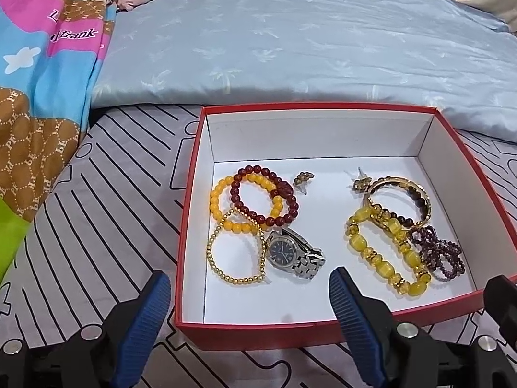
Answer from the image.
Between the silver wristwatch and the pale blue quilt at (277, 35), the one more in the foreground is the silver wristwatch.
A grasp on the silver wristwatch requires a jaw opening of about 2.8 cm.
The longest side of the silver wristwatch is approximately 4.5 cm.
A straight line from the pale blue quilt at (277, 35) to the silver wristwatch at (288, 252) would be 36.7 cm long.
